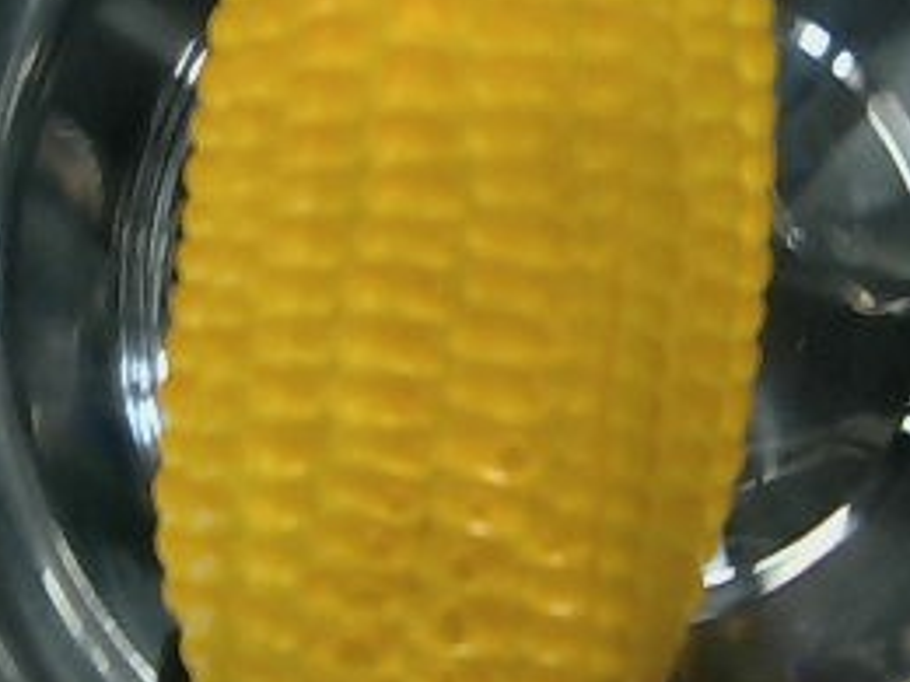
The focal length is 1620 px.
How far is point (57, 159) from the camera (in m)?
0.31
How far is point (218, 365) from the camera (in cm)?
14.3
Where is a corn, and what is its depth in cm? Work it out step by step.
Pixel: (484, 166)
Opposite edges: (170, 368), (744, 429)
Span in the image = sqrt((744 - 170)^2 + (429 - 368)^2) = 577 px
True span: about 5.0 cm
Distance = focal length * true span / span in the image = 1620 * 5.0 / 577 = 14.0 cm
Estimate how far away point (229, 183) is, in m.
0.15
